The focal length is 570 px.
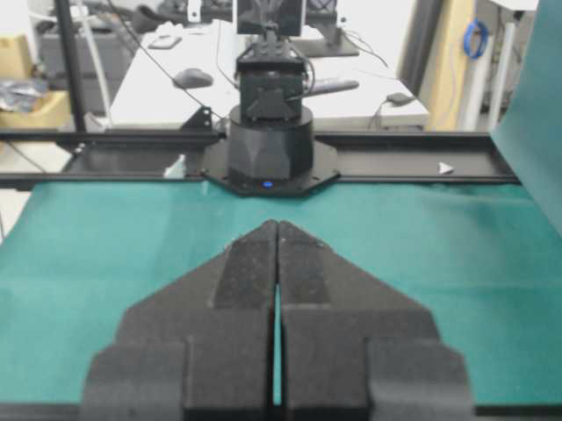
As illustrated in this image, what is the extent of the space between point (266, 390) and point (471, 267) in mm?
622

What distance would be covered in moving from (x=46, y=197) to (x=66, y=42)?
0.957 ft

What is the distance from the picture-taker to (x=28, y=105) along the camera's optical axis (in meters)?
2.295

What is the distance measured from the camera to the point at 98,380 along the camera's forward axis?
3.08 inches

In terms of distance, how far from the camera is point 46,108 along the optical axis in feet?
7.567

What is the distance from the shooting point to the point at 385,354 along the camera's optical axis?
8.2 centimetres

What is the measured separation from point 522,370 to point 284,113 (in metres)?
0.427

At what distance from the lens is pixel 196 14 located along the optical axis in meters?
0.769

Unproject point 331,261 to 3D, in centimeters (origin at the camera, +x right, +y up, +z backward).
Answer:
(1.1, -0.9, -11.9)

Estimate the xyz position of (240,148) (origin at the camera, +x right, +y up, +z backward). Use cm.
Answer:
(-5.2, 9.7, -79.1)

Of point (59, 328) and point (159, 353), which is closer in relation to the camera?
point (159, 353)

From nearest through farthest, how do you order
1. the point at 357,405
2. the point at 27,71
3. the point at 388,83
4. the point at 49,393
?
the point at 357,405, the point at 49,393, the point at 388,83, the point at 27,71

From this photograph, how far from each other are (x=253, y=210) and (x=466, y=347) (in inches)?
13.12

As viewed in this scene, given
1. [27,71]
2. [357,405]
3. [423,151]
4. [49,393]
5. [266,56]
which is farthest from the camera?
[27,71]

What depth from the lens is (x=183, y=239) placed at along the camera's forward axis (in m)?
0.697

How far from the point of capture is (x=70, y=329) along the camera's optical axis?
0.551 metres

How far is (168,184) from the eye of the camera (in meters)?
0.819

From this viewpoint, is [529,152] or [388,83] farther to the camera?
[388,83]

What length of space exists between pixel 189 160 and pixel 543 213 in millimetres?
520

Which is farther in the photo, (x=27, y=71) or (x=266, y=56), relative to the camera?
(x=27, y=71)

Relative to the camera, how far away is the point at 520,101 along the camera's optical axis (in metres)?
0.755

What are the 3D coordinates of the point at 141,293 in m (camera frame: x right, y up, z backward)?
(-0.143, -0.079, -0.602)

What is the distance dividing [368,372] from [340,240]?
2.053 feet
